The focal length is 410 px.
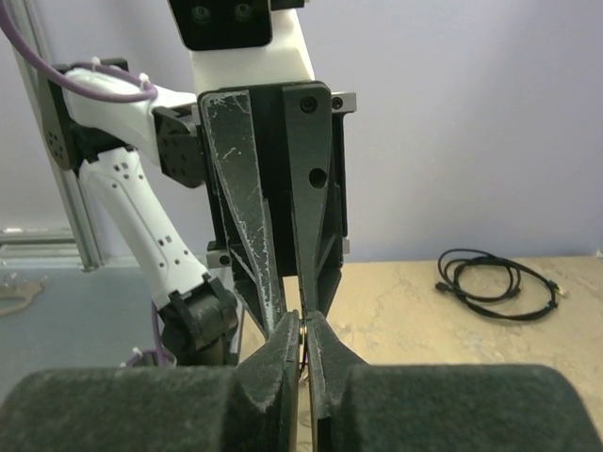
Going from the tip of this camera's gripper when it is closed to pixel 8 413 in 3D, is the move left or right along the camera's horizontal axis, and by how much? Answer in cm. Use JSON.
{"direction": "left", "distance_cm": 2.4}

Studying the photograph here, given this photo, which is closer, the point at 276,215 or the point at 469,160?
the point at 276,215

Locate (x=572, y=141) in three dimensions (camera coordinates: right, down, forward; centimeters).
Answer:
(49.5, -15.4, 73.4)

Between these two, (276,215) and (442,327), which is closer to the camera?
(276,215)

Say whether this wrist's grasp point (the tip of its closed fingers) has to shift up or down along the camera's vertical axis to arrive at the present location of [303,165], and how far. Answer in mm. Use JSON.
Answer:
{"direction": "up", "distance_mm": 55}

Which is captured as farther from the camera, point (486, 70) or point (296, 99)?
point (486, 70)

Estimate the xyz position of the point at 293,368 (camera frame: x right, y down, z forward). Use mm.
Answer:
(-2, 31, 88)

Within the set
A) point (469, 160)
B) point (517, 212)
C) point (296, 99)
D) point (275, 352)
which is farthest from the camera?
point (517, 212)

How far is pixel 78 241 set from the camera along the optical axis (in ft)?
2.503

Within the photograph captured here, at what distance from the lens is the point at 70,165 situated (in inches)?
18.73

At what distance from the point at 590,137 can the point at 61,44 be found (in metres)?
0.917

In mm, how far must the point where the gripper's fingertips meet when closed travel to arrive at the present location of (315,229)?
36

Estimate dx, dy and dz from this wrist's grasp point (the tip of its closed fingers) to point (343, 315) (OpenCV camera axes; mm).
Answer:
(69, 121, 529)

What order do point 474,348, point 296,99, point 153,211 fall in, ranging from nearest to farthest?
point 296,99, point 153,211, point 474,348

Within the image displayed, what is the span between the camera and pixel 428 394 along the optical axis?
32 millimetres

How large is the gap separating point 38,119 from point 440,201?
71.2 centimetres

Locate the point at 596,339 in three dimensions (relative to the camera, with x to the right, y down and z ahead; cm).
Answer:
(46.2, 17.7, 62.1)

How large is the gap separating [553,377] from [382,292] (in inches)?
28.06

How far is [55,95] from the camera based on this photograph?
0.433 meters

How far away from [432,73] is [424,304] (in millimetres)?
387

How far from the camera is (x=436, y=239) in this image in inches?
32.19

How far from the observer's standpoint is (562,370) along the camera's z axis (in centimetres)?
57.1

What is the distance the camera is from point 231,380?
34mm

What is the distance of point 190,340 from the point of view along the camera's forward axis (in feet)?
1.556

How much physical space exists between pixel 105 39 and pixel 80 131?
26.8 cm

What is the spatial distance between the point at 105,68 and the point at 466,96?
1.814ft

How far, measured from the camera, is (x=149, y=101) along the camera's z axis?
363mm
